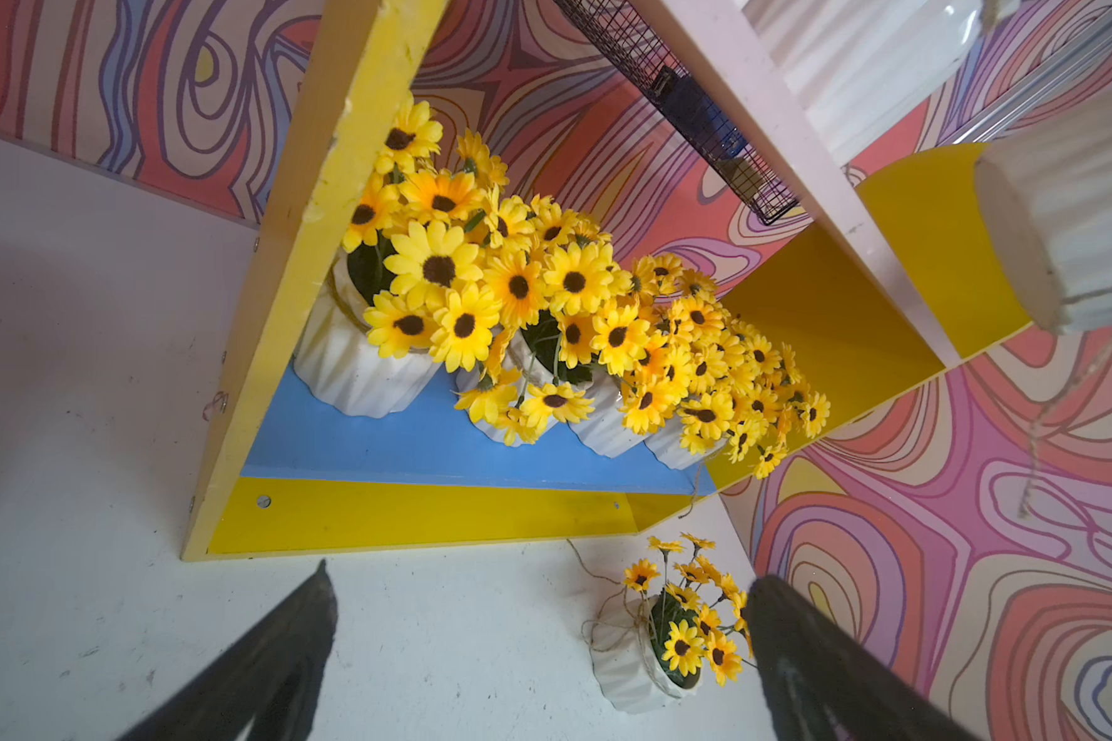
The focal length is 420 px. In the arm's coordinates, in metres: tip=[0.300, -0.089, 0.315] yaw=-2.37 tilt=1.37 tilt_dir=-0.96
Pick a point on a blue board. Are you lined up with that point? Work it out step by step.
Blue board: pixel (421, 447)
Going straight down, the gripper lands: below the image
Gap right in the image ≈ 0.019 m
Gap up in the image ≈ 0.143 m
Image right, in the arm's axes = (cos(yaw), sin(yaw)) = (cos(-2.37), sin(-2.37)) = (-0.717, -0.697)
Image up, in the arm's axes = (-sin(yaw), cos(yaw)) = (0.697, -0.717)
Move = gap right × image right + gap up × image up = 0.019 × (-0.717, -0.697) + 0.143 × (0.697, -0.717) = (0.086, -0.116) m
New position = tip + move = (0.300, -0.089) + (0.086, -0.116) = (0.386, -0.205) m
Distance to move = √(0.086² + (-0.116)²) = 0.144 m
Lined up (within 0.02 m)? 0.144 ≥ 0.02, so no
